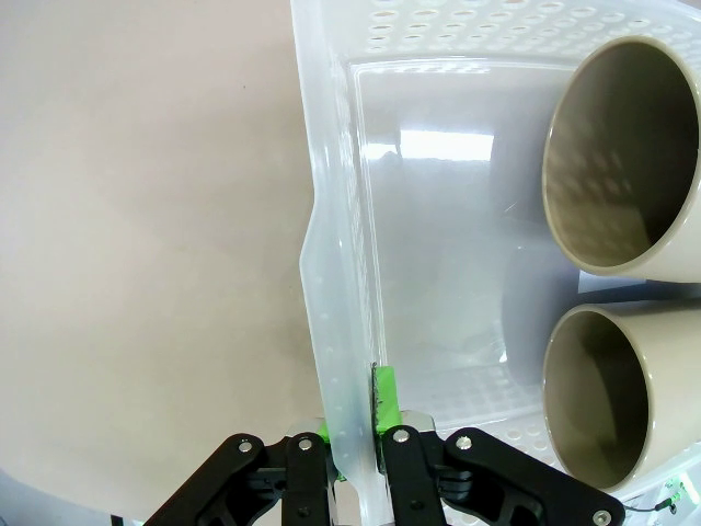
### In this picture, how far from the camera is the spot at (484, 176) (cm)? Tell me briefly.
17 cm, roughly.

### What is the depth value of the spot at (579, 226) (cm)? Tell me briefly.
It's roughly 15 cm from the lens.

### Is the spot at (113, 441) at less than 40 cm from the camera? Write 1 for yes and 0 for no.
1

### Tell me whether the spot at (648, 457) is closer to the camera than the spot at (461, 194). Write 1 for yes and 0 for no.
1

